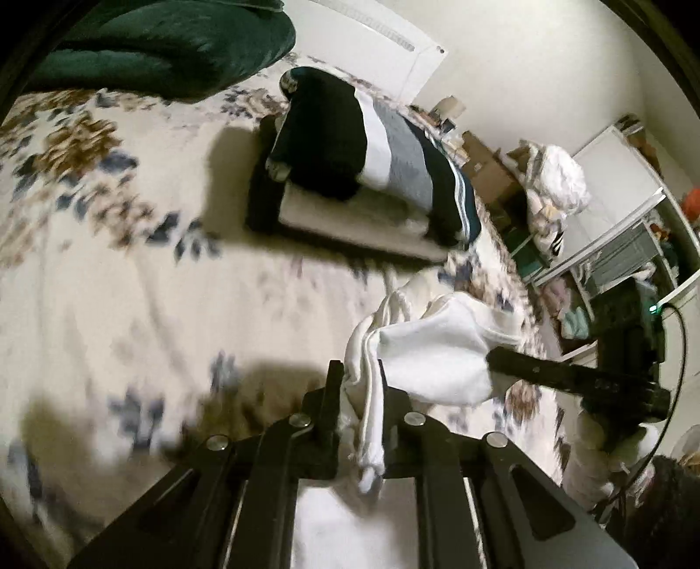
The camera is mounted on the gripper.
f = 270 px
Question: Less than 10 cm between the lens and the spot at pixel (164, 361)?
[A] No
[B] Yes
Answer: A

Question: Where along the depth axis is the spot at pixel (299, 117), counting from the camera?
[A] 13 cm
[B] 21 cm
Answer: B

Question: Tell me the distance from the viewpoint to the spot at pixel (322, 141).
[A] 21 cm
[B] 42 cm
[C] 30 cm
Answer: A

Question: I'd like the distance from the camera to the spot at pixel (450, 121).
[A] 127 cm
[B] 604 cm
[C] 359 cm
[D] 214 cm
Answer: A

